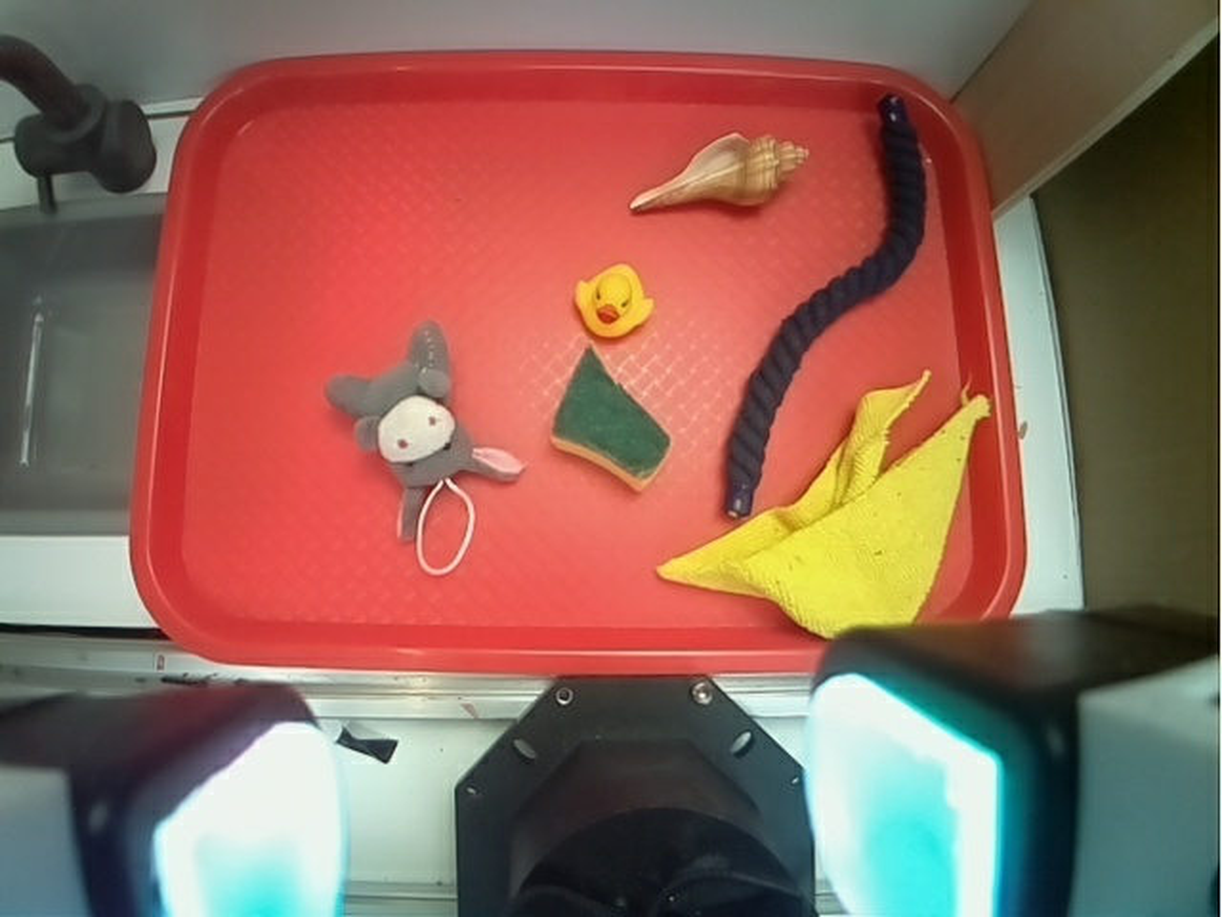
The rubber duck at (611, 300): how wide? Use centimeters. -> Looks like 3.3cm.
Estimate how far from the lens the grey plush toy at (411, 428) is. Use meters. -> About 0.258m from the camera.
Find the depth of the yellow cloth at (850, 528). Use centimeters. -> The camera is 26.9cm from the yellow cloth at (850, 528).
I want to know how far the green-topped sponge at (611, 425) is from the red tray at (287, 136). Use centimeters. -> Looks like 23.3cm.
